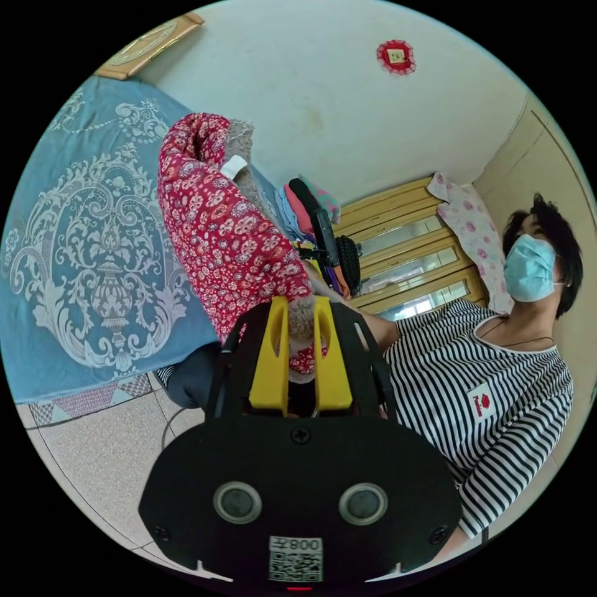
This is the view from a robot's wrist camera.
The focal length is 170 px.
What's the camera's distance to pixel (330, 426) (cm)? Reply in plain English.
4.9 cm.
Check which of pixel (241, 455) and pixel (199, 401) is farther from the camera. Reply in plain English.
Pixel (199, 401).
Distance of pixel (339, 423) relative to pixel (380, 449) (cm)? Reply in plain English.
Somewhere around 1.7 cm.
Is pixel (298, 431) more than 3 cm from where the picture was taken? (Y/N)
Y
How far back from the lens is pixel (247, 449) (cm)? Reply in plain English.
Looks like 4.2 cm.
I'd like the distance from the camera to pixel (380, 449). I need it in cm. Reply in plain English.
Roughly 4.1 cm.
